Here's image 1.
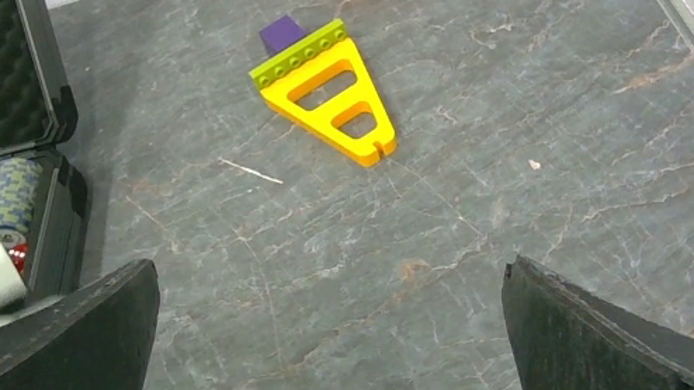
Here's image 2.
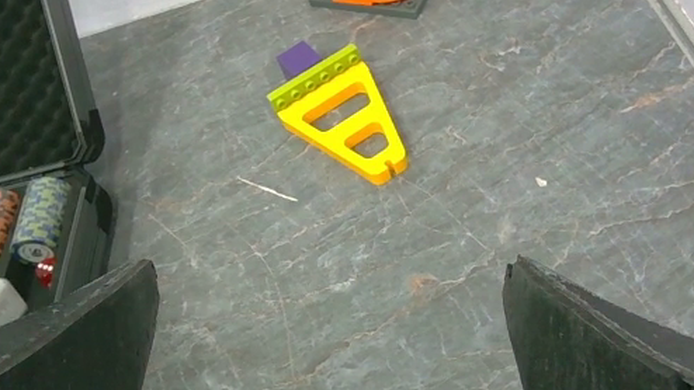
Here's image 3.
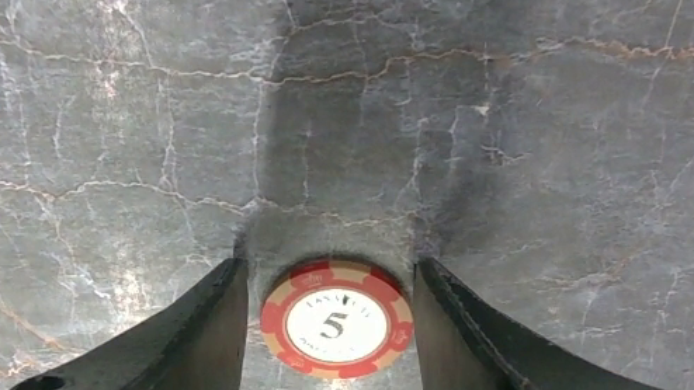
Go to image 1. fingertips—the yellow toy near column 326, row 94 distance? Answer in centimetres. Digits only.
40.6

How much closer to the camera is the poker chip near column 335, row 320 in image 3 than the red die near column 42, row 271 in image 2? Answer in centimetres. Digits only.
33.5

